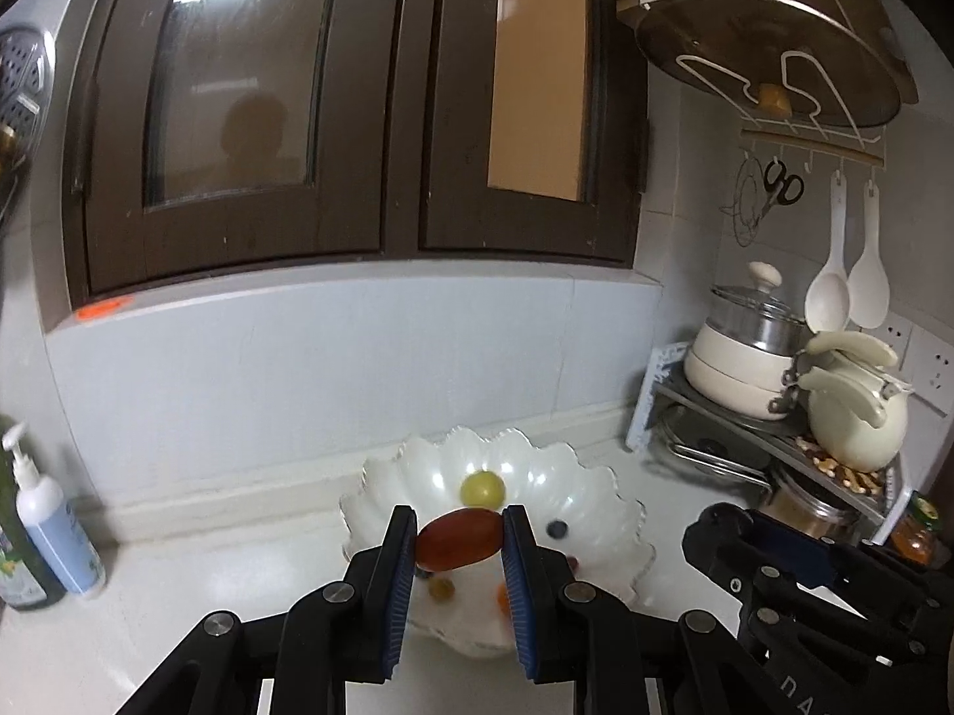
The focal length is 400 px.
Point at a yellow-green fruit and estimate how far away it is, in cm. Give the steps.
Pixel: (482, 488)
Edges: (461, 486), (505, 492)
Size in pixels = √((505 − 461)² + (492 − 486)²) = 44 px
Actual size ≈ 4.8 cm
Depth = focal length × actual size / size in pixels = 400 × 4.8 / 44 = 43.6 cm
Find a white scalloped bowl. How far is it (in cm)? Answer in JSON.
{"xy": [548, 479], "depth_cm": 44.9}
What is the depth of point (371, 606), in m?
0.075
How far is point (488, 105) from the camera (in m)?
0.373
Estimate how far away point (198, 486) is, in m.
0.368
